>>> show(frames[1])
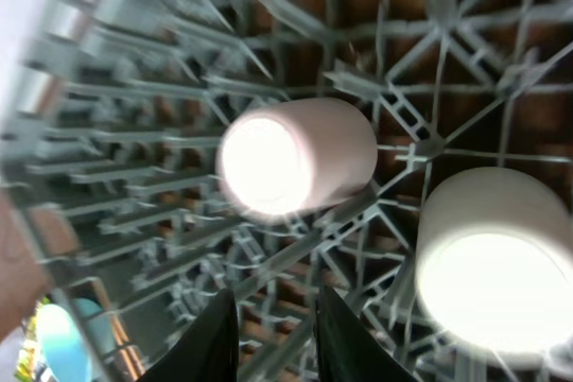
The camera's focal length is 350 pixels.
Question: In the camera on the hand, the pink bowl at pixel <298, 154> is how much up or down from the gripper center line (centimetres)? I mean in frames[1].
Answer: 1.8 cm up in the tool frame.

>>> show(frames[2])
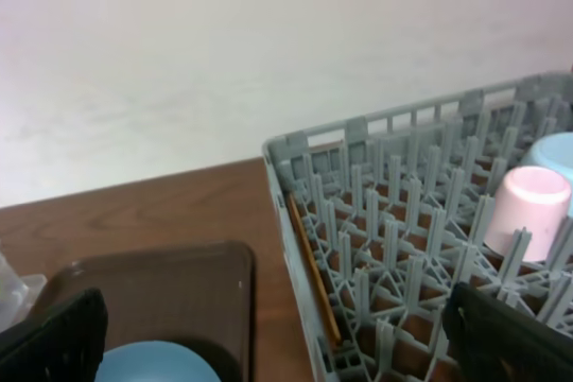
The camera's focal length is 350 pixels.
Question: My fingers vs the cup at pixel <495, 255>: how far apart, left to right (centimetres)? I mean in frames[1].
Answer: That's 8.6 cm right.

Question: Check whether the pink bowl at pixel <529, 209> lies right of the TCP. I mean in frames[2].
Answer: Yep.

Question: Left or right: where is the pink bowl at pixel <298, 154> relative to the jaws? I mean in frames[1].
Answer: right

